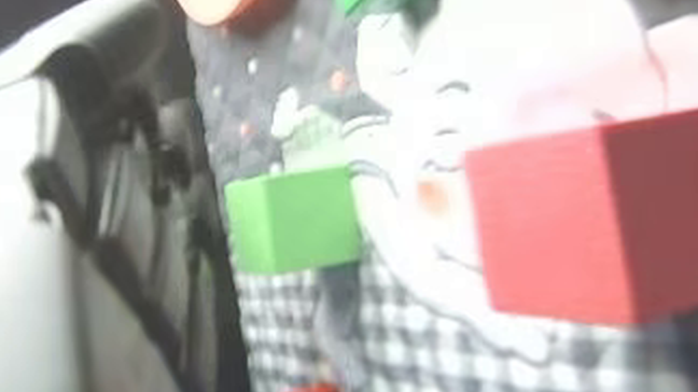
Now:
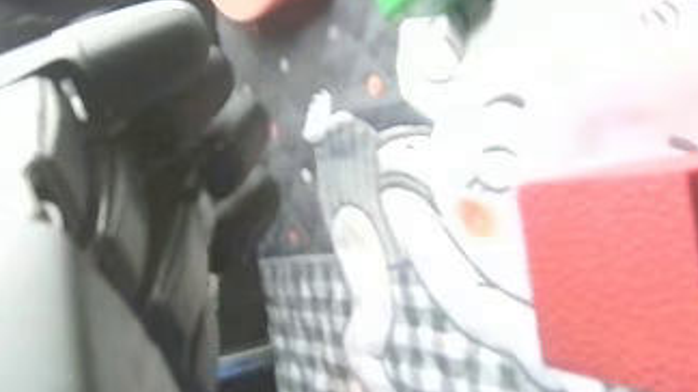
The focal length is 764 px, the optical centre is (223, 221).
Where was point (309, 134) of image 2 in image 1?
[277, 130]
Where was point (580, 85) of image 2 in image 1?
[518, 69]
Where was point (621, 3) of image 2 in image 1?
out of view
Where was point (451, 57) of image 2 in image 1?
[405, 50]
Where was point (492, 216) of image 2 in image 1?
[445, 194]
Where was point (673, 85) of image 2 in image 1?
[596, 64]
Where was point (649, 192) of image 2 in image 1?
[569, 149]
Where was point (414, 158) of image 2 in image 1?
[375, 146]
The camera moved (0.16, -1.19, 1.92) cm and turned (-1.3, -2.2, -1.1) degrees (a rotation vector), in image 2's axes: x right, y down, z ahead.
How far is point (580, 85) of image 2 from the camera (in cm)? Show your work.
Match in image 1: (518, 69)
Lens distortion: too large to triangulate
Depth by eye ≈ 19.6 cm
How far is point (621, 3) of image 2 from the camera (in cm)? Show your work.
Match in image 1: out of view, so can't triangulate
Depth by eye ≈ 18.1 cm
